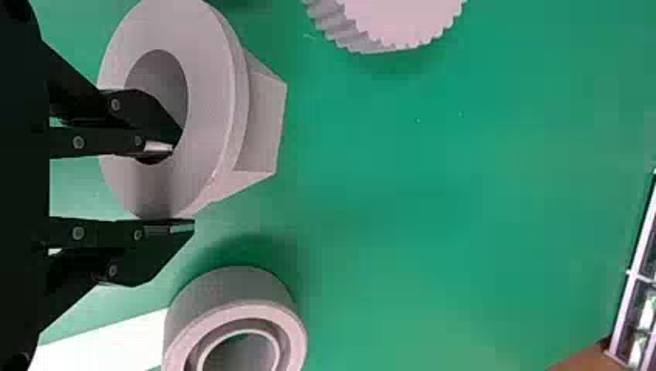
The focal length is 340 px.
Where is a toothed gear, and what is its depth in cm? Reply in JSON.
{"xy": [372, 27], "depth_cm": 19.6}
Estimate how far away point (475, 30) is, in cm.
28.0
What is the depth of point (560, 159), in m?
0.366
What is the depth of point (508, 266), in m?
0.381
